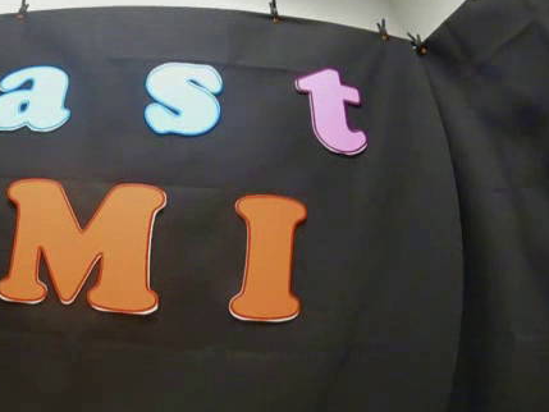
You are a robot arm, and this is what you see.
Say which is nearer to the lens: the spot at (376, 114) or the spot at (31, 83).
Should be the spot at (31, 83).
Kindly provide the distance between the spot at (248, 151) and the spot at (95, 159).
I'd say 378 mm.
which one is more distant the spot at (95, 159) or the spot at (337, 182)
The spot at (337, 182), it's more distant.
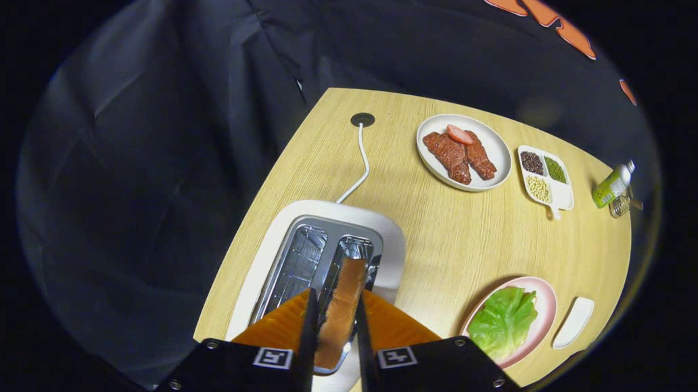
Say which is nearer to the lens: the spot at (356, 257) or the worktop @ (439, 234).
Should be the spot at (356, 257).
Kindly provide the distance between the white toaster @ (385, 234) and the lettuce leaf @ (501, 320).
I'd say 261 mm.
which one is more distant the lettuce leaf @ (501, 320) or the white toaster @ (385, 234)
The lettuce leaf, it's more distant.
